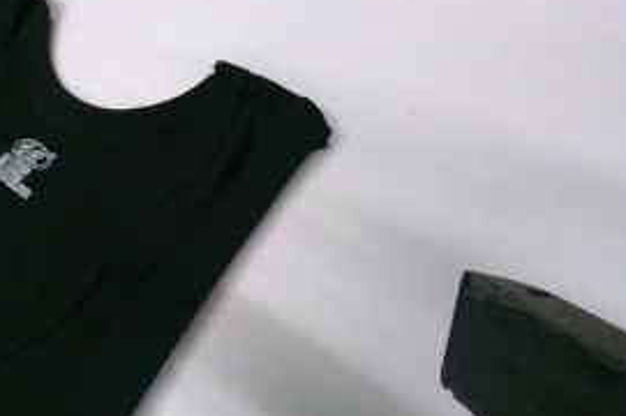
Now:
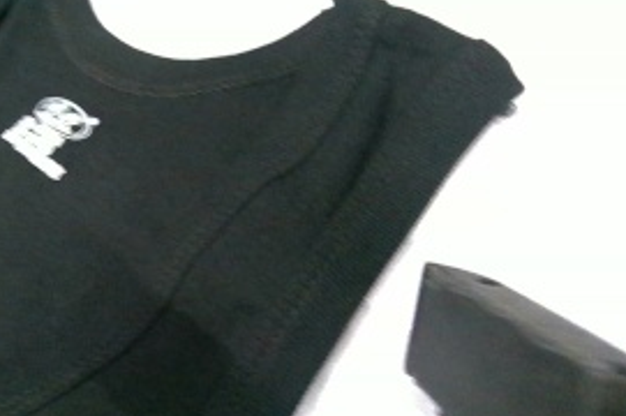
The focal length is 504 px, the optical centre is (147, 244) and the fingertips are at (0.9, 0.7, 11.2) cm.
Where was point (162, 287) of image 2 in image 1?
[95, 269]
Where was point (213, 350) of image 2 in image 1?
[126, 308]
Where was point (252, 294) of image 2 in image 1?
[151, 270]
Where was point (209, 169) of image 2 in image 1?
[129, 189]
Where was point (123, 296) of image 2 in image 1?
[70, 277]
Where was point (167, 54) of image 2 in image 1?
[106, 105]
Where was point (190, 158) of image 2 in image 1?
[117, 181]
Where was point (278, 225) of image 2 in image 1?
[167, 225]
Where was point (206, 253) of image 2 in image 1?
[122, 245]
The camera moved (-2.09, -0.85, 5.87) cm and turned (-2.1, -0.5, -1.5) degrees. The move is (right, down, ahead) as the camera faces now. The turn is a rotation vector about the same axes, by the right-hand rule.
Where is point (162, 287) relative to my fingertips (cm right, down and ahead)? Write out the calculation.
In image 1: (95, 269)
Lens distortion: small
Without the rotation = (95, 269) rotated by (2.1, 0.5, 1.5) degrees = (99, 249)
Shift in x = 99 − 162 = -63 px
Pixels from centre = 99 − 147 = -48 px
Depth = (focal length × move right − pixels from centre × move ahead) / shift = (504 × (-2.09) − (-48) × 5.87) / (-63) = (-1053.36 − (-281.76)) / (-63) = -771.6 / (-63) = 12.2 cm
Right of the camera = (x − centre x) × depth / focal length = (162 − 147) × 12.2 / 504 = 0.4 cm
Down from the camera = (y − centre y) × depth / focal length = (287 − 244) × 12.2 / 504 = 1.0 cm
Offset = (right, down, depth) − fingertips = (0.4, 1.0, 12.2) − (0.9, 0.7, 11.2) = (-0.5, 0.3, 1.0) cm
Between the fingers? maybe
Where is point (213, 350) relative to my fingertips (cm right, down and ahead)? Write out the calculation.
In image 1: (126, 308)
Lens distortion: small
Without the rotation = (126, 308) rotated by (2.1, 0.5, 1.5) degrees = (129, 289)
Shift in x = 129 − 213 = -84 px
Pixels from centre = 129 − 147 = -18 px
Depth = (focal length × move right − pixels from centre × move ahead) / shift = (504 × (-2.09) − (-18) × 5.87) / (-84) = (-1053.36 − (-105.66)) / (-84) = -947.7 / (-84) = 11.3 cm
Right of the camera = (x − centre x) × depth / focal length = (213 − 147) × 11.3 / 504 = 1.5 cm
Down from the camera = (y − centre y) × depth / focal length = (350 − 244) × 11.3 / 504 = 2.4 cm
Offset = (right, down, depth) − fingertips = (1.5, 2.4, 11.3) − (0.9, 0.7, 11.2) = (0.6, 1.7, 0.1) cm
Between the fingers? maybe
